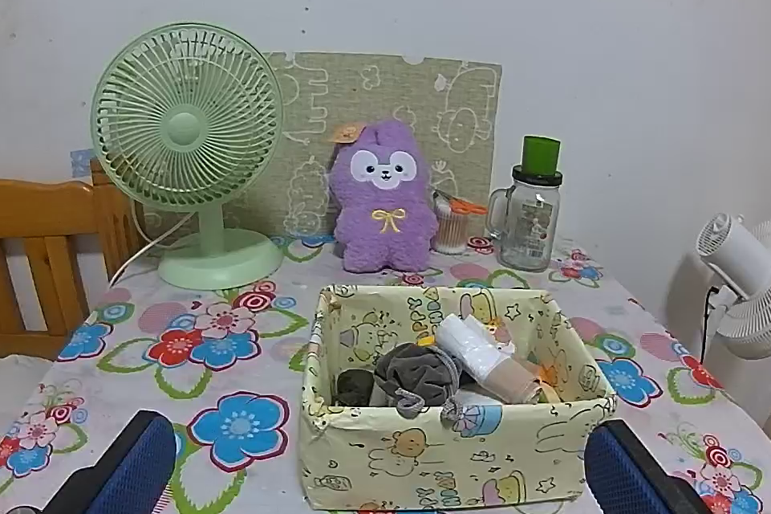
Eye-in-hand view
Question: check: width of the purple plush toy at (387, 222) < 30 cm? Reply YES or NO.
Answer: YES.

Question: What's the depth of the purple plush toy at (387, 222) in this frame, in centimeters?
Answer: Looking through the camera, the purple plush toy at (387, 222) is about 63.8 cm away.

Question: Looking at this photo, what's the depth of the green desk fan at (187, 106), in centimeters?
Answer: The camera is separated from the green desk fan at (187, 106) by 46.1 cm.

